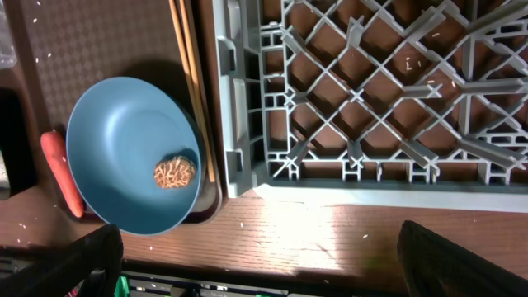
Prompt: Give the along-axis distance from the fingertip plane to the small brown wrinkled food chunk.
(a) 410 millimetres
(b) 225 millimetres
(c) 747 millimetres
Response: b

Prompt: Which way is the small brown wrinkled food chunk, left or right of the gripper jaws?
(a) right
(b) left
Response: b

